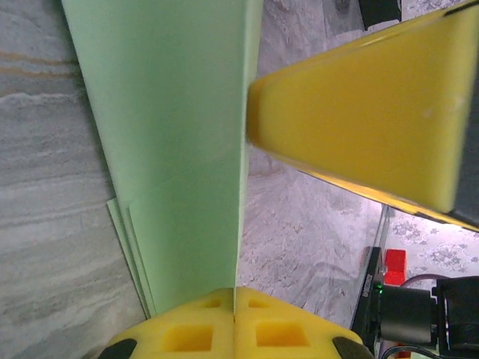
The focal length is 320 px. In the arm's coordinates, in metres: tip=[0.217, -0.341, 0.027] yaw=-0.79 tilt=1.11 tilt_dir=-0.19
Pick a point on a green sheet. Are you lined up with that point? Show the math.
Green sheet: at (169, 61)
Spot straight below the gripper: (193, 298)
Error right in the picture: about -0.031 m
Error up in the picture: about 0.062 m
Picture right, in the arm's axes = (cos(yaw), sin(yaw)) = (cos(-0.79), sin(-0.79)) = (0.704, -0.710)
Picture up, in the arm's axes = (-sin(yaw), cos(yaw)) = (0.710, 0.704)
Move = error right * picture right + error up * picture up = -0.031 * (0.704, -0.710) + 0.062 * (0.710, 0.704) = (0.022, 0.066) m
Goal = tip + move = (0.217, -0.341) + (0.022, 0.066) = (0.239, -0.275) m
Distance to move = sqrt(0.022^2 + 0.066^2) = 0.070 m
Lined up (within 0.02 m)? 0.070 >= 0.02, so no
